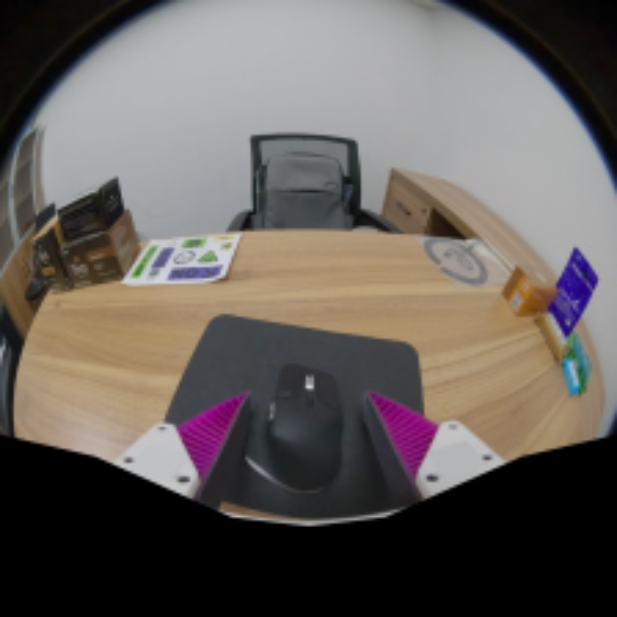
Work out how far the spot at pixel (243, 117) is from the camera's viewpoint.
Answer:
1.036m
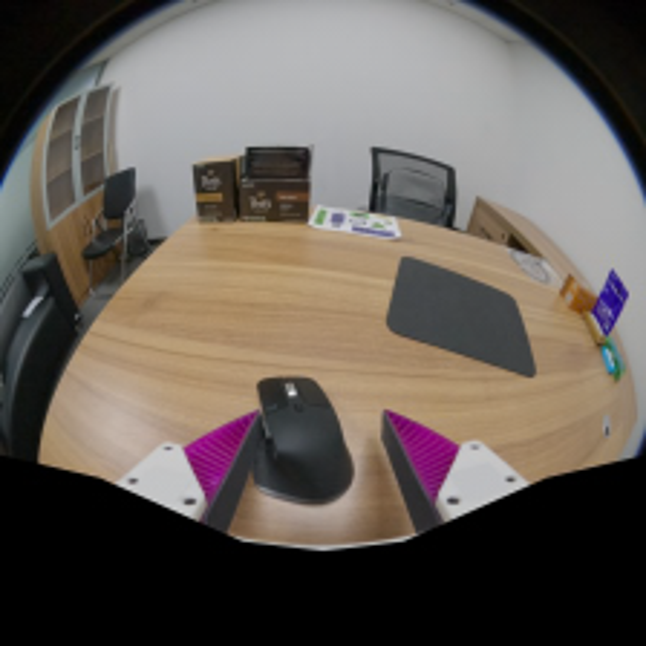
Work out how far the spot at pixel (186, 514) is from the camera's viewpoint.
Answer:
0.053m
